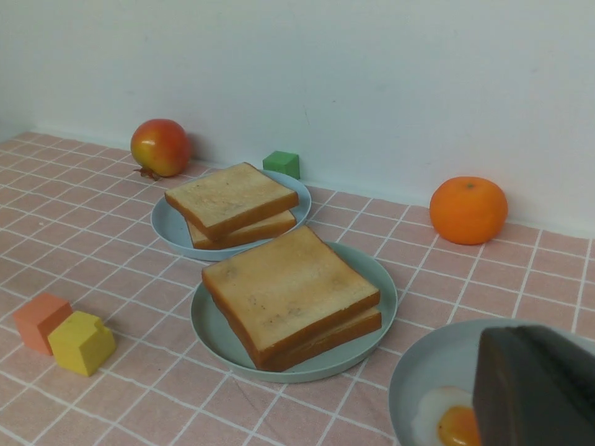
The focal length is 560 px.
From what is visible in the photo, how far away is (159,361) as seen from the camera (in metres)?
0.475

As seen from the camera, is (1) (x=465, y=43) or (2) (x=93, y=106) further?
(2) (x=93, y=106)

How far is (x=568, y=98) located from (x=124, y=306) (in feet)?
1.500

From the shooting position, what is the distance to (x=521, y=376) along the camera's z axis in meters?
0.087

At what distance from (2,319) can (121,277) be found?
114 millimetres

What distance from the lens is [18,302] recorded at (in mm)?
558

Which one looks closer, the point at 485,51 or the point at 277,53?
the point at 485,51

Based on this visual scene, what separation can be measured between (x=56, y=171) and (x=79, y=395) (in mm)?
459

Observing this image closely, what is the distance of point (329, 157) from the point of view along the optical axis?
0.688m

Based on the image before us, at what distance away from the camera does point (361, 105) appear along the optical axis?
0.628m

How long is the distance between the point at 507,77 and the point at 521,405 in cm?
51.2

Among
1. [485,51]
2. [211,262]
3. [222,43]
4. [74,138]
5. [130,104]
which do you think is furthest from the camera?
[74,138]

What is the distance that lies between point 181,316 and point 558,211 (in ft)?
1.292

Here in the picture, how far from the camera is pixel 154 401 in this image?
0.437 metres

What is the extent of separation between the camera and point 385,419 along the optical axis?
408mm

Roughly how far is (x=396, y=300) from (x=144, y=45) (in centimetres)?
48.4

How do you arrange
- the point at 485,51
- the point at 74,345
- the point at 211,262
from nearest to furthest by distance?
the point at 74,345 → the point at 485,51 → the point at 211,262

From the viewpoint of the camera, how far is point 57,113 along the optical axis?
909mm

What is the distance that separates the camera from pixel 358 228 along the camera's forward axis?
24.80 inches

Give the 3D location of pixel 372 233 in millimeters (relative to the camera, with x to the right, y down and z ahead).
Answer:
(82, 12, 618)

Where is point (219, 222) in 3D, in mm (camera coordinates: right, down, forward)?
(-81, -1, 586)

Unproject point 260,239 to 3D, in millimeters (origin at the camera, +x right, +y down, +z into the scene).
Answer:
(-41, 18, 614)
